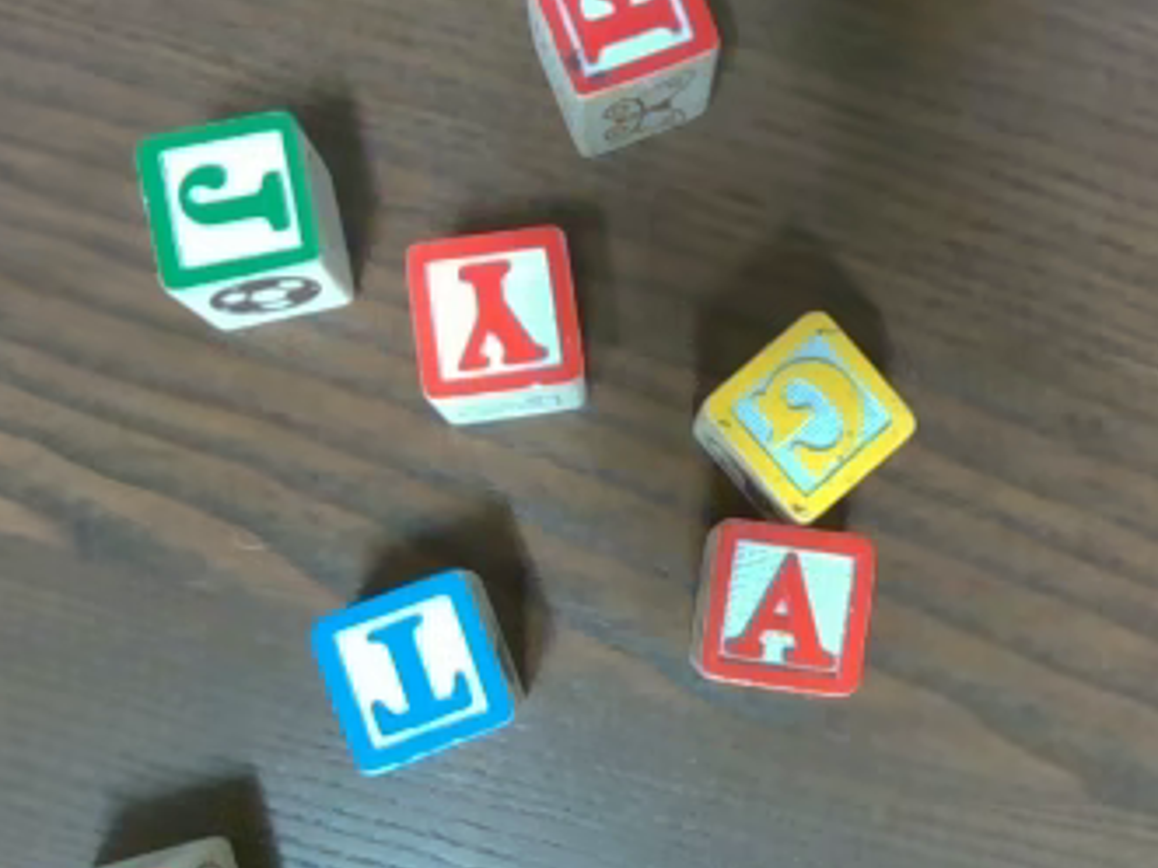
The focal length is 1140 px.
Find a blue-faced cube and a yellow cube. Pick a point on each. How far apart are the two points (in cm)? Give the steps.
Blue-faced cube: pixel (411, 649), depth ≈ 20.9 cm
Yellow cube: pixel (799, 428), depth ≈ 21.4 cm
Difference across the image ≈ 8.3 cm
Depth difference = 21.4 − 20.9 = 0.5 cm
Straight-line distance = √(difference across the image² + depth difference²) = √(8.3² + 0.5²) = 8.3 cm
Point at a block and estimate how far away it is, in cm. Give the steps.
Pixel: (239, 190)
Edge pixels: (222, 124), (266, 319)
Size in the image = √((266 − 222)² + (319 − 124)²) = 200 px
Actual size ≈ 3.7 cm
Depth = focal length × actual size / size in the image = 1140 × 3.7 / 200 = 21.1 cm
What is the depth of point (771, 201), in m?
0.247
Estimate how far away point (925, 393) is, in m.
0.246
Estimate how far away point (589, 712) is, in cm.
24.0
